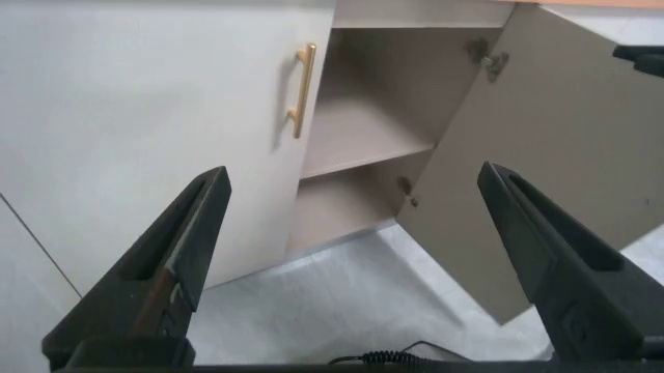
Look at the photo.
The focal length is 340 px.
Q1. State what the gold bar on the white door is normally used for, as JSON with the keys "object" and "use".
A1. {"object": "door handle", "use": "pulling the door open or pushing it closed"}

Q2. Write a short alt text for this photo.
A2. A robot gripper faces a white cabinet with one door open, showing empty shelving inside.

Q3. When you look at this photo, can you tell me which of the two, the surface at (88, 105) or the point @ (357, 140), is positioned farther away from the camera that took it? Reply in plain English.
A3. Between the surface at (88, 105) and the point @ (357, 140), the greater distance from the camera belongs to the point @ (357, 140).

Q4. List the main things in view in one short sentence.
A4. In view are two black gripper fingers, a cabinet with an open door, a gold handle, metal hinges, a pale floor and a coiled black cable.

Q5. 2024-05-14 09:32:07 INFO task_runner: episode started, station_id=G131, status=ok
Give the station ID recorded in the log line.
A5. G131

